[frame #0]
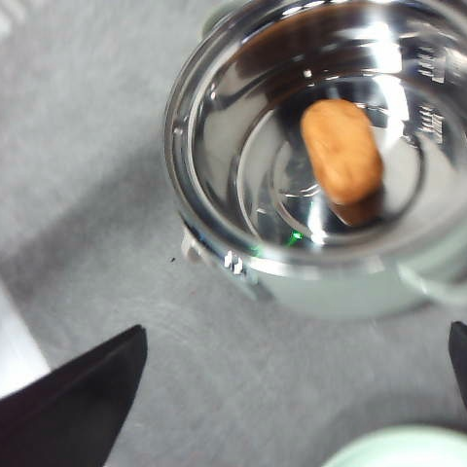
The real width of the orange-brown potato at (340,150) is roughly 4.9 cm.
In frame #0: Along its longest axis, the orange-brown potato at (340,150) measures 8.4 cm.
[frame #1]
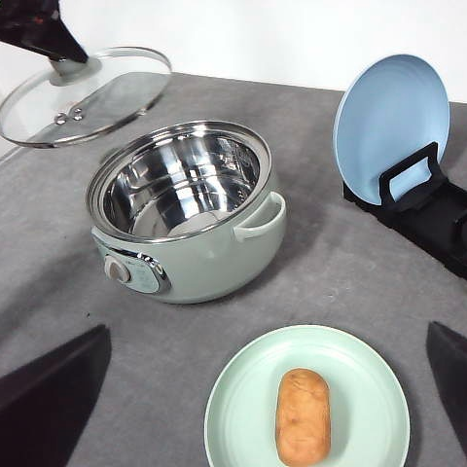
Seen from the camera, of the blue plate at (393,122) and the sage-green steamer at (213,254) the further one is the blue plate.
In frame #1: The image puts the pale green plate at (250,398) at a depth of 47.1 cm.
